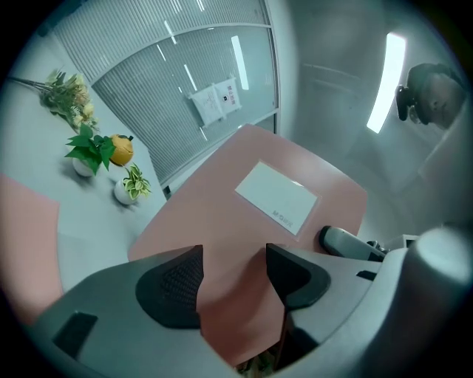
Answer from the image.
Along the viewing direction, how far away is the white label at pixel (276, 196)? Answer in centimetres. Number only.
9.2
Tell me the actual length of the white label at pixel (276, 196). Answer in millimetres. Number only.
64
